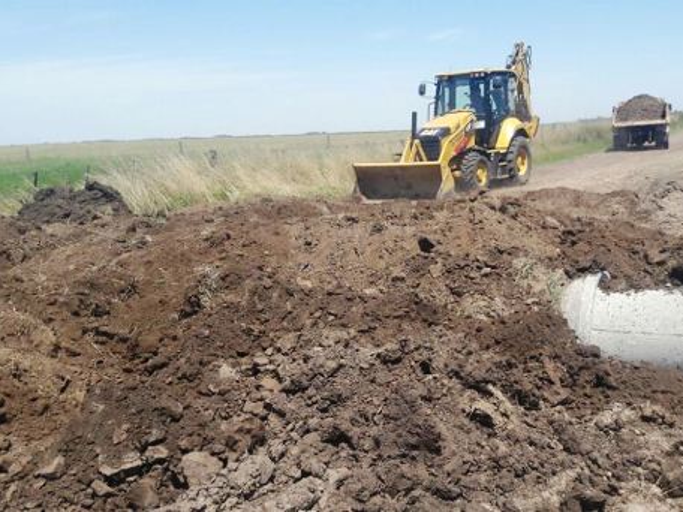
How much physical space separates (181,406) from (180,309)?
5.01ft

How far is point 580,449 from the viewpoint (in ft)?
15.0

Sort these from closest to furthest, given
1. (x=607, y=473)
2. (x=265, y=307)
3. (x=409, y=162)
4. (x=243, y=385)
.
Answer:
(x=607, y=473), (x=243, y=385), (x=265, y=307), (x=409, y=162)

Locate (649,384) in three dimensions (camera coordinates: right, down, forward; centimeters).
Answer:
(227, 95, 529)

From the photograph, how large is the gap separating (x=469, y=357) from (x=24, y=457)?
3.09 meters

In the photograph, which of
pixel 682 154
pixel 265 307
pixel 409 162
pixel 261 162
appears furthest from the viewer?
pixel 682 154

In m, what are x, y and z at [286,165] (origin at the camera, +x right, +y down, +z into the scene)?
(-1.44, -2.40, 19.55)

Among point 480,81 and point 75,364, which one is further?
point 480,81

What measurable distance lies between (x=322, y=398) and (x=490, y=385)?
1.19m

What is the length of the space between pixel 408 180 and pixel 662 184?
17.4ft

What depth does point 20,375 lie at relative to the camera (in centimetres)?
546

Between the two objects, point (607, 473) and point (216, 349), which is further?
point (216, 349)

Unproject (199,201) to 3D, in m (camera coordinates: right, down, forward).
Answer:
(-3.11, -1.21, 16.36)

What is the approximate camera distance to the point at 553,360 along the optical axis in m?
5.52

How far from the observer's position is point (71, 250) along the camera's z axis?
8611 millimetres

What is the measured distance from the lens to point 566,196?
12333 millimetres

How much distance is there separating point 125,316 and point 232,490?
102 inches

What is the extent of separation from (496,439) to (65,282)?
4.53 m

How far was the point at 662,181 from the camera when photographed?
15.1 metres

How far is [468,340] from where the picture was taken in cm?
570

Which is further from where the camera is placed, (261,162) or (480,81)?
(261,162)

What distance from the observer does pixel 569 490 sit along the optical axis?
4.23 m

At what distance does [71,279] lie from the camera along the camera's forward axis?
7.29 meters
